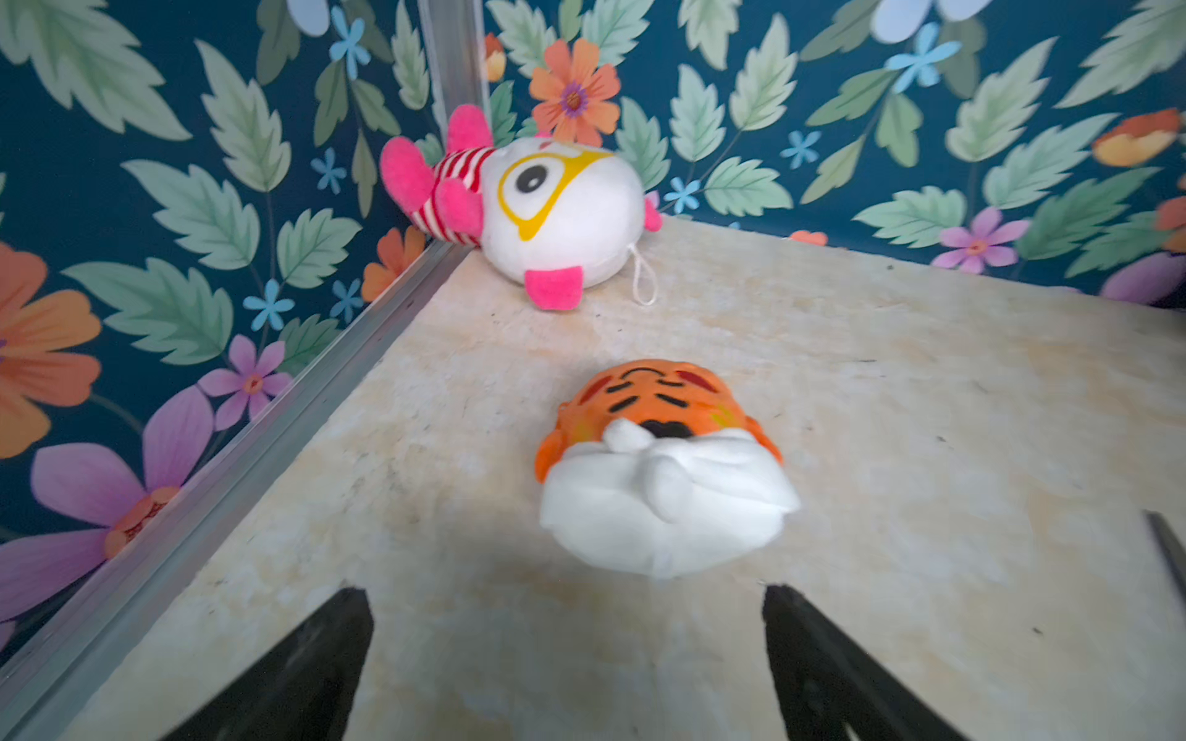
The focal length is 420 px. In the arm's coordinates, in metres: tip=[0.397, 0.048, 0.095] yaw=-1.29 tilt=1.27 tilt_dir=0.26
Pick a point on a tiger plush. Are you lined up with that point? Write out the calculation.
Tiger plush: at (661, 474)
Spot straight below the gripper: (569, 688)
Error right in the picture ≈ 0.027 m
Error up in the picture ≈ 0.040 m
Picture right, in the arm's axes = (cos(yaw), sin(yaw)) = (cos(-1.29), sin(-1.29)) = (0.277, -0.961)
Picture up, in the arm's axes = (-sin(yaw), cos(yaw)) = (0.961, 0.277)
Move = error right × picture right + error up × picture up = 0.027 × (0.277, -0.961) + 0.040 × (0.961, 0.277) = (0.046, -0.015) m
New position = tip + move = (0.397, 0.048) + (0.046, -0.015) = (0.443, 0.033) m
Distance to move = √(0.046² + (-0.015)²) = 0.048 m
Lined up (within 0.02 m)? 0.048 ≥ 0.02, so no
